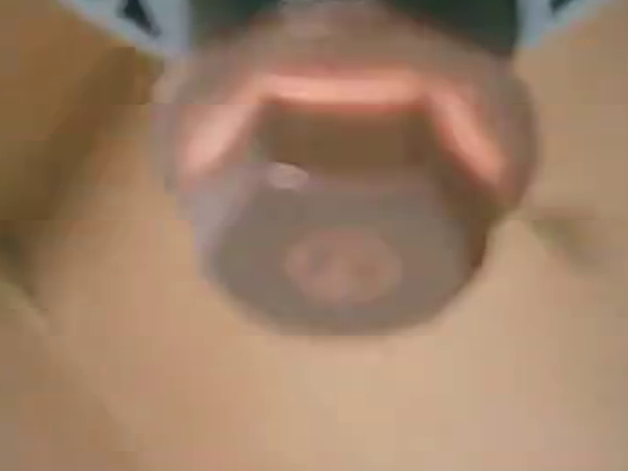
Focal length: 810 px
(1) Please verify whether the lens is less than 90 mm from the point at (293,432). (yes/no)
Solution: no
(2) Depth estimate for the point at (55,278), please. Give it in millimetres. Digits only.
Solution: 209
(3) Work out how far the point at (55,278) is from the point at (293,432). Give it in millimetres. Digits only.
Solution: 72
(4) distance camera the point at (168,439)
Give it in millimetres. Digits only.
Solution: 210
(5) Calculate the distance from the point at (159,399) to the point at (141,314). Give it in millimetres. Digits only.
Solution: 22
(6) How far from the point at (118,361) is the point at (165,374), in millimetres? Digits only.
Solution: 12
(7) Determine whether the point at (141,314) is located at a distance greater than 300 mm from the camera. (yes/no)
Solution: no
(8) How far back from the lens is the point at (165,374), in millimetres? Digits only.
Solution: 210
